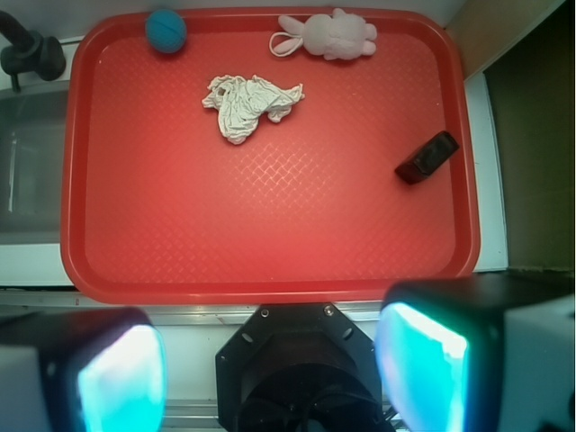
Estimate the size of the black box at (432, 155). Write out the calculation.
Physical size: about 5.7 cm
Edges: (403, 180), (453, 138)
Apparent size = sqrt((453 - 403)^2 + (180 - 138)^2) = 65 px
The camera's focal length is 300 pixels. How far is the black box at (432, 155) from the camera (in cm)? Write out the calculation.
Depth = focal length * physical size / apparent size = 300 * 5.7 / 65 = 26.3 cm
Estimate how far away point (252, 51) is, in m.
0.300
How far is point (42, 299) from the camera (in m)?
0.276
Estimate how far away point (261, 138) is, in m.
0.294
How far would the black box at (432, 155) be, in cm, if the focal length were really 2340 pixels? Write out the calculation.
Depth = focal length * physical size / apparent size = 2340 * 5.7 / 65 = 205.2 cm
